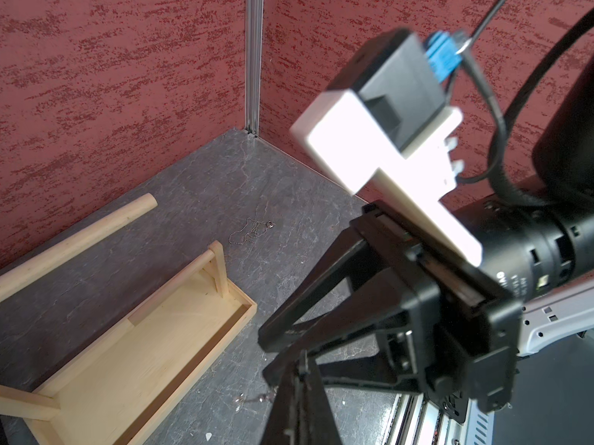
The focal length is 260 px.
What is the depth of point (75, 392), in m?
0.379
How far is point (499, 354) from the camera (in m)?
0.097
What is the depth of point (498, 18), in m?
0.439
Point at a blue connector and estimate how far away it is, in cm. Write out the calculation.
Location: (442, 55)
Opposite edges: (429, 36), (453, 71)
Size in the image = √((453 - 429)² + (71 - 36)²) = 42 px
True size ≈ 1.5 cm
Depth = focal length · true size / size in the image = 260 · 1.5 / 42 = 9.3 cm
